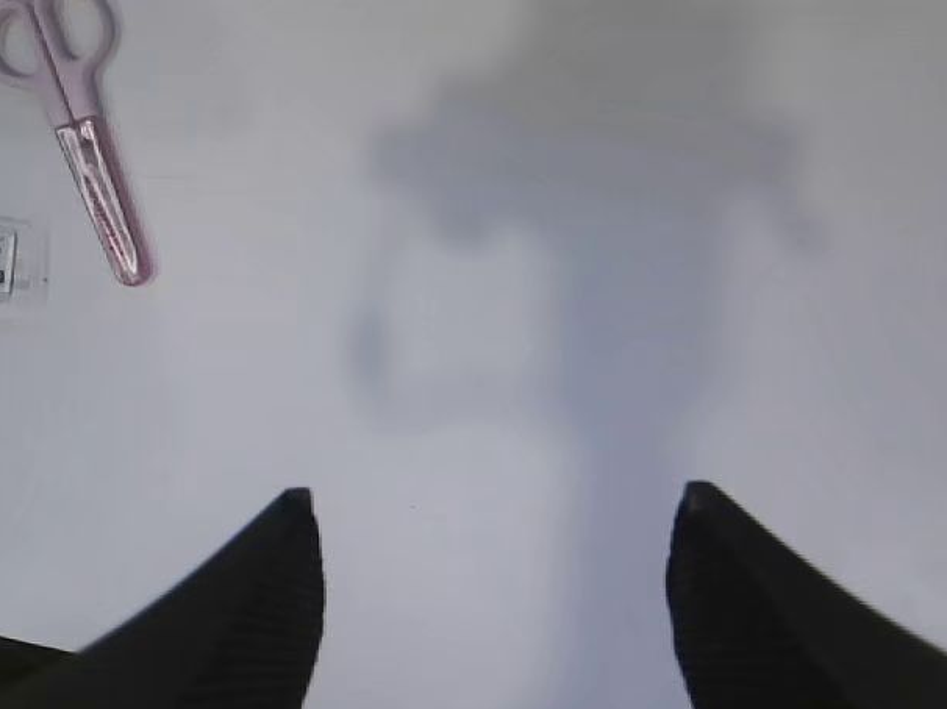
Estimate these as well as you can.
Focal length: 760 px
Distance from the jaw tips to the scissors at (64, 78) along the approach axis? approximately 0.234 m
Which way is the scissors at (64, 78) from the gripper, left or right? left
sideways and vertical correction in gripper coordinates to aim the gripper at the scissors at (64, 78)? 0.168 m left, 0.042 m up
